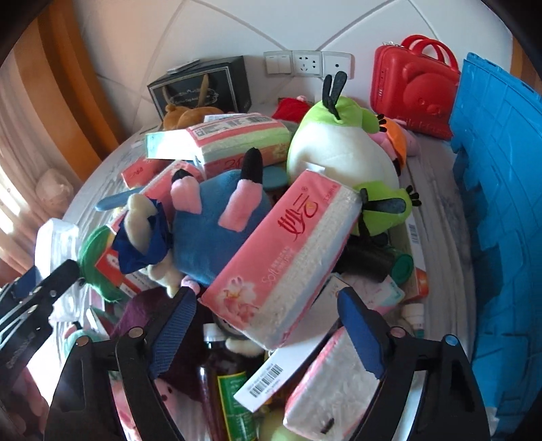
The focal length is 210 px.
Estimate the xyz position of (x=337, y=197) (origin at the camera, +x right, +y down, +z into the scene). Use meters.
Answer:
(0.048, -0.023, 0.136)

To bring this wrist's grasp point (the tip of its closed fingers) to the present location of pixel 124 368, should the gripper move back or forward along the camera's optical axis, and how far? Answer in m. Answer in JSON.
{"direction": "back", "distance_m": 0.085}

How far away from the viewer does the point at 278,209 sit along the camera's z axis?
5.26 inches

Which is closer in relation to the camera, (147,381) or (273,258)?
(147,381)

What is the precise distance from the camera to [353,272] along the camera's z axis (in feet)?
0.588

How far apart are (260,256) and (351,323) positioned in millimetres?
62

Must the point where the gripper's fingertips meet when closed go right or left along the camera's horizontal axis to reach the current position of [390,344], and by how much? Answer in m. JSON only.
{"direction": "right", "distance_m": 0.044}

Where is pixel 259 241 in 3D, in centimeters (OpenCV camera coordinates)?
(-0.5, 0.7, 12.3)

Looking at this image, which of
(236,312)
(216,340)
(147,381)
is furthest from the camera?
(216,340)

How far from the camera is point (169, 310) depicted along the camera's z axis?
0.265 feet

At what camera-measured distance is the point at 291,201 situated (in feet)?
0.447

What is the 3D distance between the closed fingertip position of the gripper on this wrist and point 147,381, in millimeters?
95

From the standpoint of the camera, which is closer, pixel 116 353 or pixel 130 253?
pixel 116 353

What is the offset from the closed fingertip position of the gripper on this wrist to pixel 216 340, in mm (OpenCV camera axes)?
(-48, 63, 38)

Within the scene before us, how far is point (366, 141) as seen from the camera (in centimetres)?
15.3

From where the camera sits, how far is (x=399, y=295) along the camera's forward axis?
168 millimetres

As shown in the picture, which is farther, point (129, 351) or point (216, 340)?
point (216, 340)

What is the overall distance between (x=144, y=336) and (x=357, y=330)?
8.8cm

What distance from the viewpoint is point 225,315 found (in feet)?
0.337

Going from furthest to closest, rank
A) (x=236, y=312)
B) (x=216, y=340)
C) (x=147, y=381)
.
(x=216, y=340) → (x=236, y=312) → (x=147, y=381)

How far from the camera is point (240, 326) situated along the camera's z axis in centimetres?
10.0

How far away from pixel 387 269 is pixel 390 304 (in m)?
0.035

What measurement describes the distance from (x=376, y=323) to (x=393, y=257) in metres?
0.124

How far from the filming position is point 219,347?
6.48 inches

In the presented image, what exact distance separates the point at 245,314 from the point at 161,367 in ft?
0.176

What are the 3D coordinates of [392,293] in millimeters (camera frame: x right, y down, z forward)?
(119, 60, 167)
